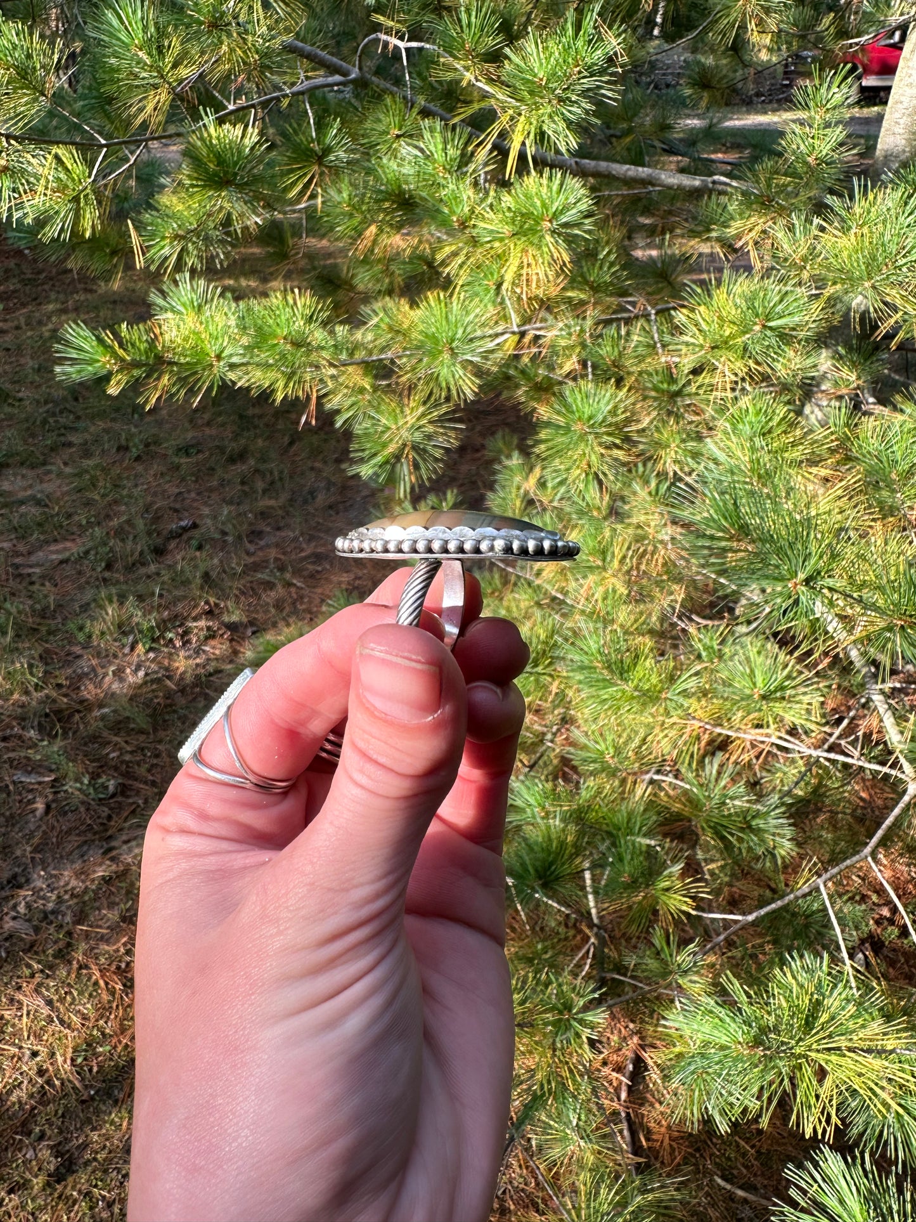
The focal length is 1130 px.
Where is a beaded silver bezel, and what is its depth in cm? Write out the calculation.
Location: (454, 543)
Opposite edges: (335, 543), (577, 545)
Size in the image = sqrt((577 - 335)**2 + (545 - 543)**2) = 242 px
Actual size ~ 3.8 cm
Distance = focal length * actual size / size in the image = 1130 * 3.8 / 242 = 17.7 cm
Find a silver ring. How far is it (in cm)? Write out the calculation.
Location: (247, 772)
Opposite edges: (196, 747), (287, 792)
Size in the image = sqrt((287 - 196)**2 + (792 - 747)**2) = 102 px
Actual size ~ 2.0 cm
Distance = focal length * actual size / size in the image = 1130 * 2.0 / 102 = 22.2 cm
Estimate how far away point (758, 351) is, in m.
0.30
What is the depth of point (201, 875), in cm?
20.1
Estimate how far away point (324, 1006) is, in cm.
17.5
